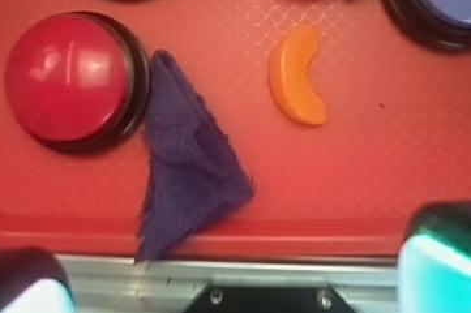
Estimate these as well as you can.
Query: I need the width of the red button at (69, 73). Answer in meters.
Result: Roughly 0.070 meters.
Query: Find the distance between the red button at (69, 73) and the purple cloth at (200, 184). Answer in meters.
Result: Roughly 0.094 meters.
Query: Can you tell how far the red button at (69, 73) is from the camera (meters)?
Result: Roughly 0.231 meters.
